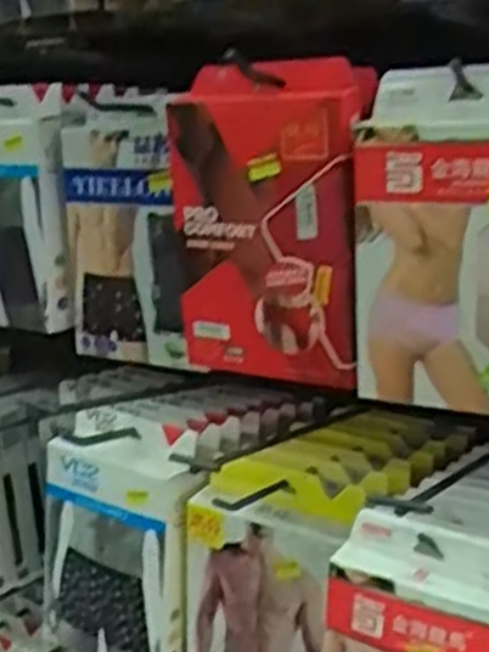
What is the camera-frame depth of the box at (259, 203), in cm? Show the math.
Edges: (274, 61), (251, 376)
Actual size across the view ~ 21.0 cm
Size in the image = sqrt((274 - 251)**2 + (376 - 61)**2) = 316 px
Focal length ~ 950 px
Distance = focal length * actual size / size in the image = 950 * 21.0 / 316 = 63.1 cm
